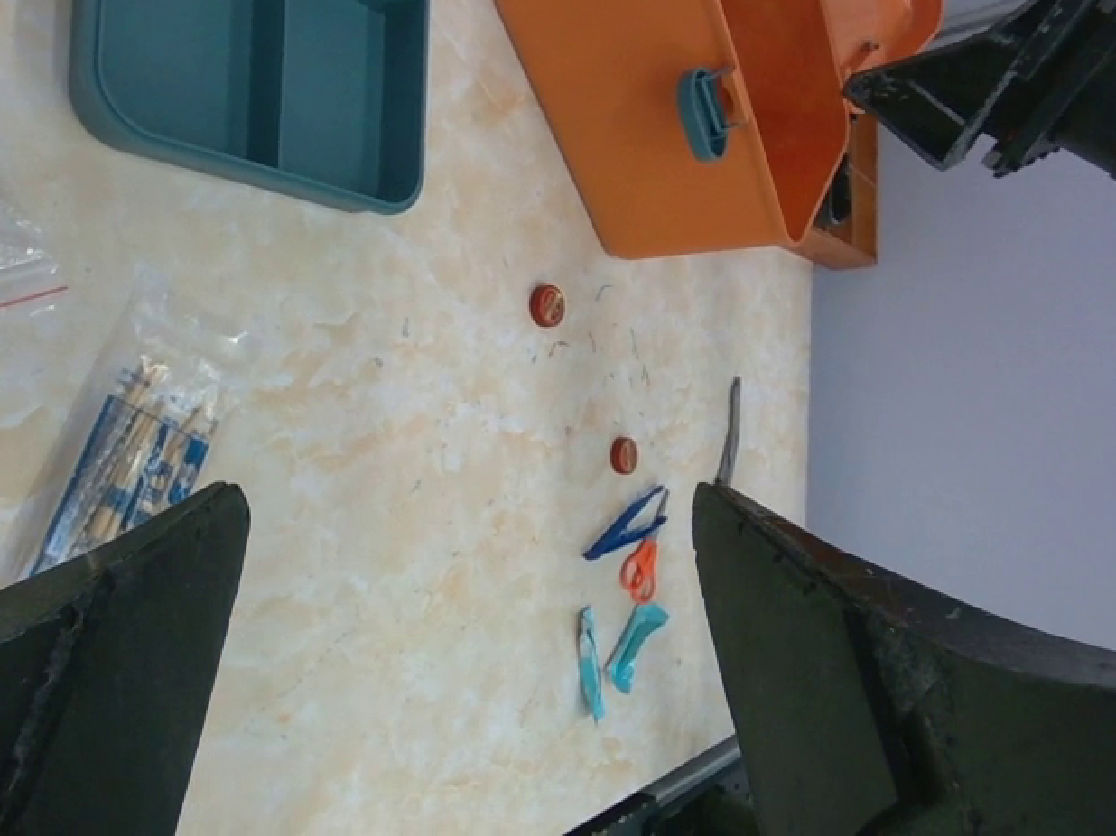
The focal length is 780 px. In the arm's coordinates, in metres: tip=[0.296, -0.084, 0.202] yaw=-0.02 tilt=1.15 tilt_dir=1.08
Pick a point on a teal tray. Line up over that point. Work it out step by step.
Teal tray: pixel (248, 69)
Going straight down, the gripper lands at: (97, 483)
Gap right in the picture ≈ 0.053 m
Gap up in the picture ≈ 0.173 m
Picture right, in the arm's axes = (cos(yaw), sin(yaw)) = (cos(-0.02), sin(-0.02)) = (1.000, -0.020)
Picture up, in the arm's axes = (-sin(yaw), cos(yaw)) = (0.020, 1.000)
Move = gap right · picture right + gap up · picture up = 0.053 · (1.000, -0.020) + 0.173 · (0.020, 1.000) = (0.056, 0.172) m
New position = tip + move = (0.296, -0.084) + (0.056, 0.172) = (0.352, 0.088) m
Distance to move = √(0.056² + 0.172²) = 0.181 m
Lined up to begin with (within 0.02 m)? 0.181 ≥ 0.02, so no
